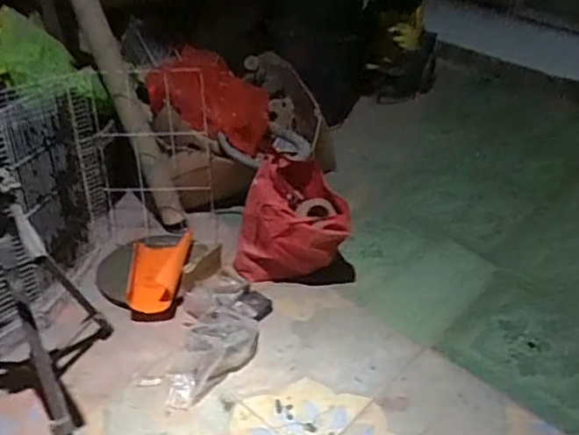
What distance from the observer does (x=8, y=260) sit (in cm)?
98.7

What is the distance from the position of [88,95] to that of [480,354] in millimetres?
1118

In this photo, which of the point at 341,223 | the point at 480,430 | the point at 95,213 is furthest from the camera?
the point at 95,213

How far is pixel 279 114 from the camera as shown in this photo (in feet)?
6.245

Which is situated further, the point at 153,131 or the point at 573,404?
the point at 153,131

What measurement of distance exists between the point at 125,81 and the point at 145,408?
796 millimetres

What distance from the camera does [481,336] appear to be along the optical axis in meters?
1.395

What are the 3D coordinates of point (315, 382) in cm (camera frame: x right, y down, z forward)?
(5.5, 35.4, 127.6)

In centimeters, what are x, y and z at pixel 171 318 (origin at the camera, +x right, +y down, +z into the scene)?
(-27.4, 23.5, 138.2)

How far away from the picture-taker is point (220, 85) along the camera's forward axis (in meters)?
1.705

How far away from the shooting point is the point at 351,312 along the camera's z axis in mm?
1424

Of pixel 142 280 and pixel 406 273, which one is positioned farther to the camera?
pixel 406 273

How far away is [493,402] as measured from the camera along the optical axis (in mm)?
1234

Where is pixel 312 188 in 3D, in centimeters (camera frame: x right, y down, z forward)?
(5.7, -7.2, 145.4)

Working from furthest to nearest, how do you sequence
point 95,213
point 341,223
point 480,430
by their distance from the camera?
point 95,213, point 341,223, point 480,430

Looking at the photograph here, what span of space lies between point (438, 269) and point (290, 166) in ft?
1.596

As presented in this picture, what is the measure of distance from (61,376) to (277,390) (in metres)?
0.471

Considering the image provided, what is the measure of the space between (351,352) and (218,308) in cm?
31.3

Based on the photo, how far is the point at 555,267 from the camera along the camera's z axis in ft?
5.118

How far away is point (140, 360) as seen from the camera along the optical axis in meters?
1.285

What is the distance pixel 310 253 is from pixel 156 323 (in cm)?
39.6

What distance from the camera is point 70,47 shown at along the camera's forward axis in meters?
1.635

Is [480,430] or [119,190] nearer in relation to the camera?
[480,430]
